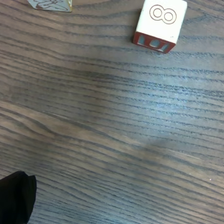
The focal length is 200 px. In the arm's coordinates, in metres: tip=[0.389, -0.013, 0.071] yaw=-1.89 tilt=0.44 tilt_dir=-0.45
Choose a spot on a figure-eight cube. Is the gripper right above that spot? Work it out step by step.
Figure-eight cube: pixel (159, 23)
Spot straight below the gripper: (121, 150)
Offset right in the image ~ 0.024 m
Offset up in the image ~ 0.095 m
Image right, in the arm's axes = (cos(yaw), sin(yaw)) = (cos(-1.89), sin(-1.89)) = (-0.314, -0.949)
Image up, in the arm's axes = (-sin(yaw), cos(yaw)) = (0.949, -0.314)
Move = offset right * image right + offset up * image up = 0.024 * (-0.314, -0.949) + 0.095 * (0.949, -0.314) = (0.083, -0.053) m
Goal = tip + move = (0.389, -0.013) + (0.083, -0.053) = (0.472, -0.066) m
Length of the move = sqrt(0.083**2 + (-0.053)**2) = 0.098 m
Lined up (within 0.02 m)? 0.098 >= 0.02, so no
